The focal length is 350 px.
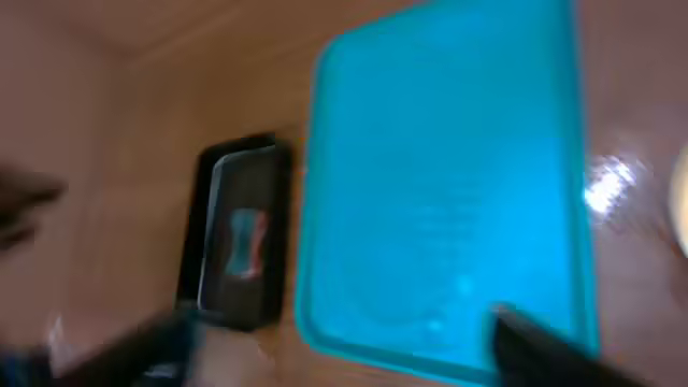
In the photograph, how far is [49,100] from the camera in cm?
83.1

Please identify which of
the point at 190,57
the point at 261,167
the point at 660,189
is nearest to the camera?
the point at 660,189

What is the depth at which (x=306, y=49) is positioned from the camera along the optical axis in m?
0.544

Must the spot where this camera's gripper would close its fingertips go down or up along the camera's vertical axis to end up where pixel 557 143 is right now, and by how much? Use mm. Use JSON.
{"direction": "up", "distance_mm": 80}

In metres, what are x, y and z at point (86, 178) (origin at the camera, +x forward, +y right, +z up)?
(0.902, -0.664, 0.035)

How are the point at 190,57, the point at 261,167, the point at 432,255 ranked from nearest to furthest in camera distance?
the point at 432,255 < the point at 261,167 < the point at 190,57

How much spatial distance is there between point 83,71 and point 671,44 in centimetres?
112.0

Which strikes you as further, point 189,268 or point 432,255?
point 189,268

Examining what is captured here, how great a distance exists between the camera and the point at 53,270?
0.861 metres

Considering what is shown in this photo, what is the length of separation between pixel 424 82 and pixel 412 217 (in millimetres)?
161

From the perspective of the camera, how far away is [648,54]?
0.964ft

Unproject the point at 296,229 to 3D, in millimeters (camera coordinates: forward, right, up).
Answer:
(472, -60, -50)

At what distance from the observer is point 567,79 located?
32.0 centimetres

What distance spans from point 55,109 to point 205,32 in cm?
44.3

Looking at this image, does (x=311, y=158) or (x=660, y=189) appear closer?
(x=660, y=189)

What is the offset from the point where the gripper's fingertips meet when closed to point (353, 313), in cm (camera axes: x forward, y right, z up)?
(30.3, 1.4, -10.3)

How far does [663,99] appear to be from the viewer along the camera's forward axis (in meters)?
0.282

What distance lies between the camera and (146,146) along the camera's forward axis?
775mm

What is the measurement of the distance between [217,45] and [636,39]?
664 mm

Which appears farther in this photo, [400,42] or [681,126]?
[400,42]

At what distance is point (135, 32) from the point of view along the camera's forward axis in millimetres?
836

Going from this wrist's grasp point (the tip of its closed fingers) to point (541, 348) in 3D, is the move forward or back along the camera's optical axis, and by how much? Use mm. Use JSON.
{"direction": "back", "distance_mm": 27}

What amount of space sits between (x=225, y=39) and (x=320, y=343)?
1.947 ft

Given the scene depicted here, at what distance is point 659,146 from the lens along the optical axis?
277 mm

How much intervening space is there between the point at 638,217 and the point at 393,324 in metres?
0.235

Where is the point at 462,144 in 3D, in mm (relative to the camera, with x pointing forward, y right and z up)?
(368, 129, 50)

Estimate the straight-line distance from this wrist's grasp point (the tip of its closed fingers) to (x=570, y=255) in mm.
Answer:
279
